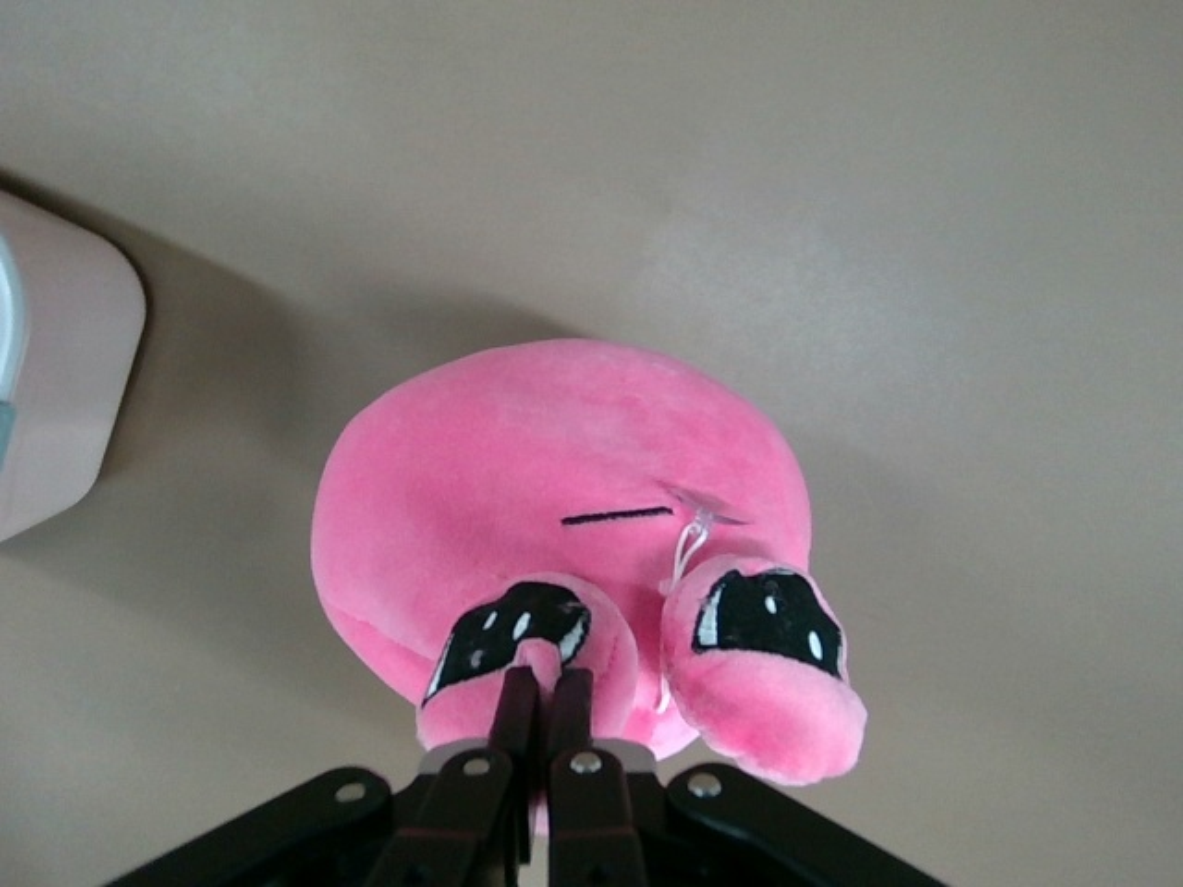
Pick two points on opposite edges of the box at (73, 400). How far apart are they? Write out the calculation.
Real span ~ 18.0 cm
Edge pixels: (73, 224), (73, 505)
Span in pixels = 505 - 224 = 281 px
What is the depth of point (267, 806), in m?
0.106
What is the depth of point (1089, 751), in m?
0.503
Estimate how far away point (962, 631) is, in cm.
48.8
